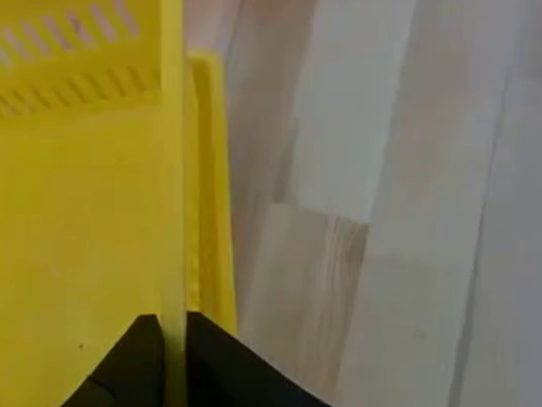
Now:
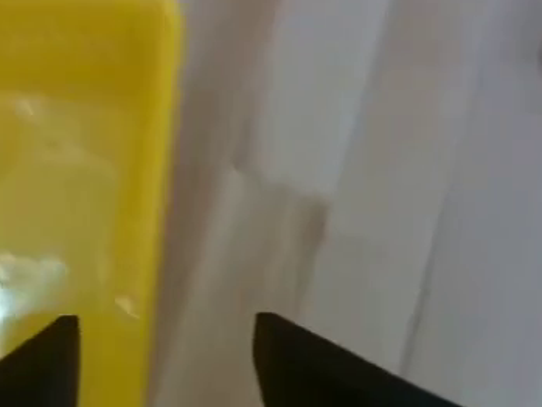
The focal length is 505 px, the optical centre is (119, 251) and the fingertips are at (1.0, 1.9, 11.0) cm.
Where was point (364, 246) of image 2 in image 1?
[406, 260]
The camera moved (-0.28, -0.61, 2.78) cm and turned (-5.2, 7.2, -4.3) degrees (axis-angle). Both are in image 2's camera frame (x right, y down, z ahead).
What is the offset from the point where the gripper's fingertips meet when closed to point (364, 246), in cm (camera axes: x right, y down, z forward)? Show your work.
In image 1: (406, 260)
Lens distortion: small
With the camera's turn undone = (406, 260) rotated by (5.2, -7.2, 4.3) degrees = (328, 233)
Disparity in x = 328 - 364 = -36 px
Pixels from centre = 328 - 119 = 209 px
Depth = (focal length · move right - pixels from centre · move ahead) / disparity = (505 · (-0.28) - 209 · 2.78) / (-36) = (-141.4 - 581.02) / (-36) = -722.42 / (-36) = 20.1 cm
Right of the camera = (x - centre x) · depth / focal length = (364 - 119) · 20.1 / 505 = 9.8 cm
Down from the camera = (y - centre y) · depth / focal length = (246 - 251) · 20.1 / 505 = -0.2 cm
From the fingertips = (right, down, depth) - fingertips = (9.8, -0.2, 20.1) - (1.0, 1.9, 11.0) = (8.8, -2.1, 9.1) cm
Between the fingers? no
